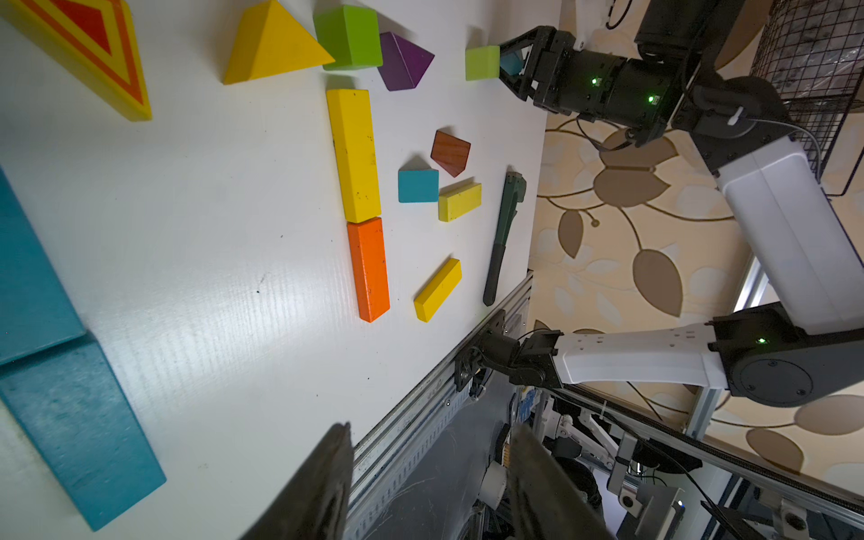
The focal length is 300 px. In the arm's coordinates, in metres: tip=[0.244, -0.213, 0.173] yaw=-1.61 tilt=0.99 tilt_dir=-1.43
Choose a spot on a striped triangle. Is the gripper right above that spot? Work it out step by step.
Striped triangle: pixel (93, 47)
Spot straight below the gripper: (206, 310)
Error right in the picture ~ -0.024 m
Error up in the picture ~ 0.115 m
Picture right, in the arm's axes = (cos(yaw), sin(yaw)) = (cos(-1.61), sin(-1.61)) = (-0.039, -0.999)
Picture up, in the arm's axes = (-sin(yaw), cos(yaw)) = (0.999, -0.039)
Move = error right * picture right + error up * picture up = -0.024 * (-0.039, -0.999) + 0.115 * (0.999, -0.039) = (0.116, 0.019) m
Goal = tip + move = (0.244, -0.213) + (0.116, 0.019) = (0.360, -0.194) m
Length of the move = sqrt(0.116**2 + 0.019**2) = 0.118 m
Lined up (within 0.02 m)? 0.118 >= 0.02, so no
